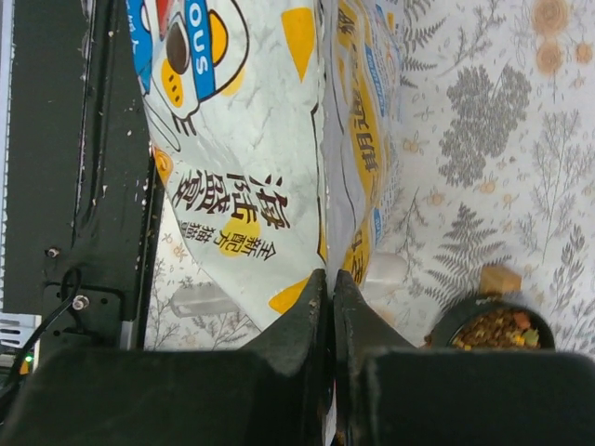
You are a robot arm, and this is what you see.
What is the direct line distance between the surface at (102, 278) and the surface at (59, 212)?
2.9 in.
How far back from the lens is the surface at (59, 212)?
15.5 in.
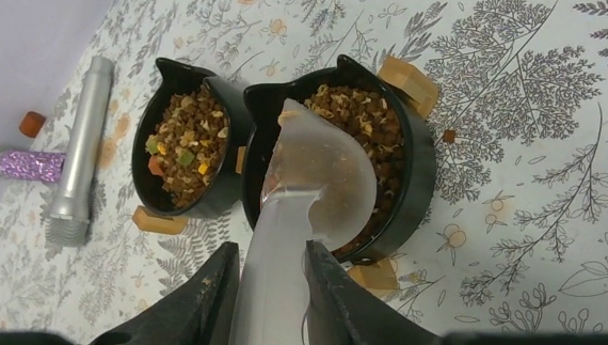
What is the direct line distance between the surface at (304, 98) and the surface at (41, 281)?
18.6 in.
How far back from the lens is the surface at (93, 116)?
21.5 in.
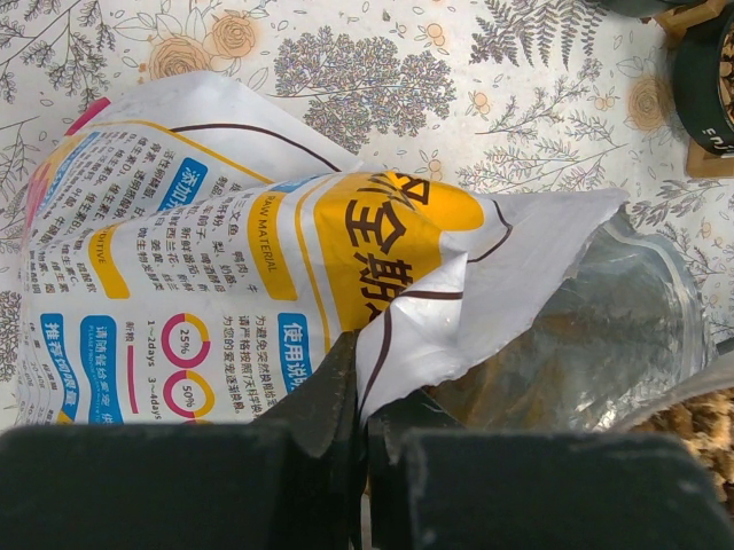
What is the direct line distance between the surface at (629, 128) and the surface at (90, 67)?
15.9 in.
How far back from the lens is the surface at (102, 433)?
1.3 in.
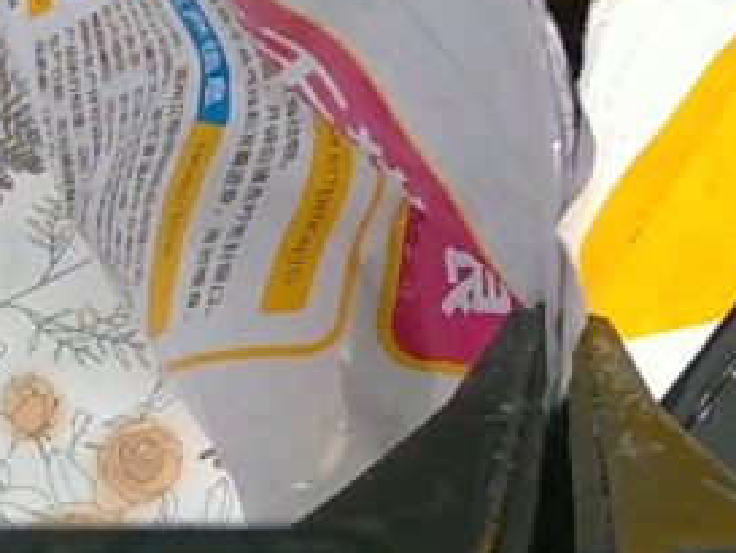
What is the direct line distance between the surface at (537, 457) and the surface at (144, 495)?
13.1 in.
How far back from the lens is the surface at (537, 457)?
3.8 in.
